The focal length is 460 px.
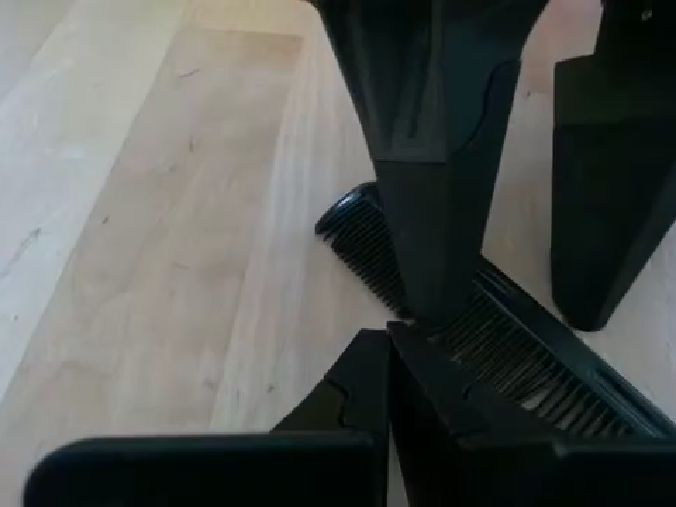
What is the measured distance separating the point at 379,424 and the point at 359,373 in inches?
0.63

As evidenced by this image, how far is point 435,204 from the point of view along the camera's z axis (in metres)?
0.09

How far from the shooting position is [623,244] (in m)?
0.10

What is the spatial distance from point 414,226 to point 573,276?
0.143 ft

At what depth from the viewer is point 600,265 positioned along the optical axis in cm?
10.3

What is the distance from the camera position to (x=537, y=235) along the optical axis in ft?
0.40

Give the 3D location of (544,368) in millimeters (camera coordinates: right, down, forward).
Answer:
(46, 26, 100)

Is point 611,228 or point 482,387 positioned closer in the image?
point 482,387

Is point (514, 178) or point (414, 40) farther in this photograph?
point (514, 178)

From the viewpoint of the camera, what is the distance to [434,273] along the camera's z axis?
3.80 inches

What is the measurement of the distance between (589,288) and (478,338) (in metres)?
0.03

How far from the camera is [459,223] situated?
0.09 m

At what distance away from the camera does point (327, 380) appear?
0.07 metres

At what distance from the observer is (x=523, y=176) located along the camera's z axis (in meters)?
0.13

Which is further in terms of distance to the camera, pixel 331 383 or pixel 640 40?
pixel 640 40

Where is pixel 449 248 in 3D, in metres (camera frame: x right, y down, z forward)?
(0.023, -0.001, 0.093)

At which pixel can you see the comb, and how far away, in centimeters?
(504, 351), 10.2 centimeters
